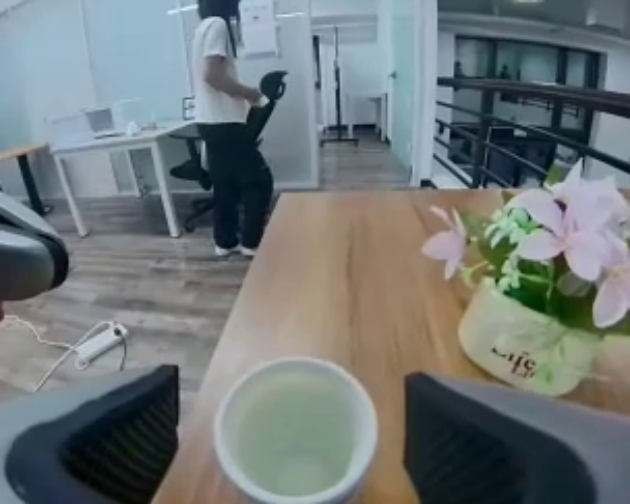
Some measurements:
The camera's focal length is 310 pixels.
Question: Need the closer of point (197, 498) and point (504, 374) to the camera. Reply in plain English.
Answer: Point (197, 498) is nearer.

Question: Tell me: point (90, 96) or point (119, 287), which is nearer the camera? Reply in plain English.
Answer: Point (119, 287) is closer to the camera.

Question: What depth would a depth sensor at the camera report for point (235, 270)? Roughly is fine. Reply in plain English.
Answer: Approximately 6 ft.

